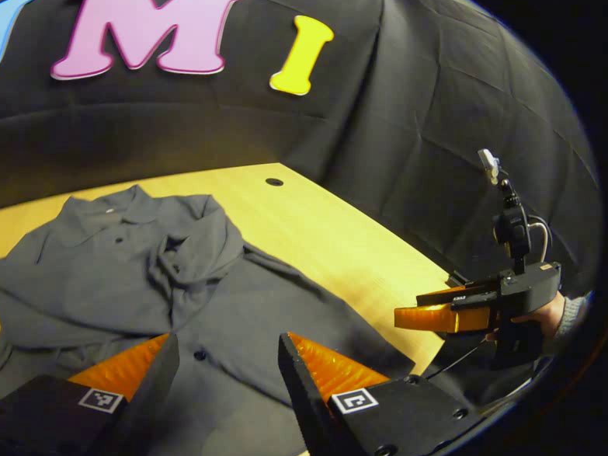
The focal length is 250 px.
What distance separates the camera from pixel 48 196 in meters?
0.349

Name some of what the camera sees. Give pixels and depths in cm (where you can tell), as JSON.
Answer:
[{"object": "wooden counter", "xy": [346, 230], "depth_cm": 57.7}, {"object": "grey collared shirt", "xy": [168, 292]}]

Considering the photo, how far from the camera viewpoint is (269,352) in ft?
0.891

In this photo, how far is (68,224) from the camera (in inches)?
12.47

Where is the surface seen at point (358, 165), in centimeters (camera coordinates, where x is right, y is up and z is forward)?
(19.1, 22.8, 79.9)

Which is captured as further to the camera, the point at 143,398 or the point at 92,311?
the point at 92,311

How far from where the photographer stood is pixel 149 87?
1.158 feet

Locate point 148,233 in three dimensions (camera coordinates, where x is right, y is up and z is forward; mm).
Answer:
(-284, -12, 394)

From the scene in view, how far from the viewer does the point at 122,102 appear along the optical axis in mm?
335

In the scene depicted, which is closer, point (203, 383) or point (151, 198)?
point (203, 383)

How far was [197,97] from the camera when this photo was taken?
450 mm

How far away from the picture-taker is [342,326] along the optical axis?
32.4cm

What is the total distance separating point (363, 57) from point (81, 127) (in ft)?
2.601

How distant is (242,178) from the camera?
66.6 centimetres

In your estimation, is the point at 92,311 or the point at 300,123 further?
the point at 300,123

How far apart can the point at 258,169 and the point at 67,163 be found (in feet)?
1.769

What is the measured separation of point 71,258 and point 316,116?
790 millimetres

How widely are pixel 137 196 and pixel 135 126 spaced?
184 millimetres
